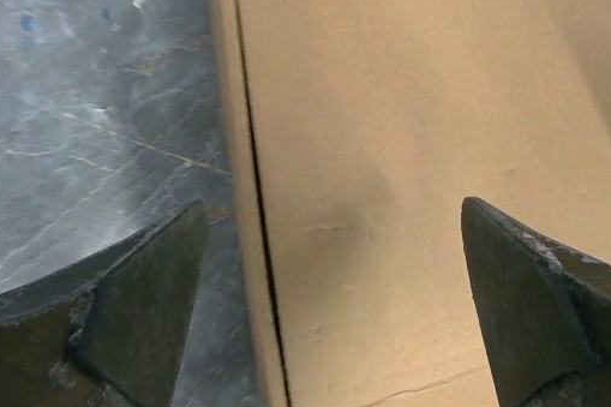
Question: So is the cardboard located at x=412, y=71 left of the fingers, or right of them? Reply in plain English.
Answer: With respect to the fingers, the cardboard located at x=412, y=71 is located on the right.

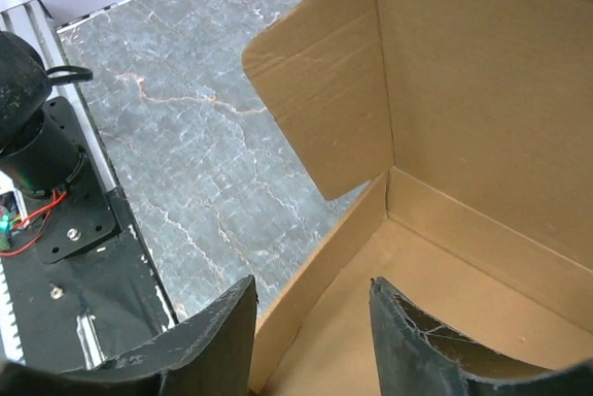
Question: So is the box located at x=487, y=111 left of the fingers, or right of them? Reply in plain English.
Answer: With respect to the fingers, the box located at x=487, y=111 is located on the right.

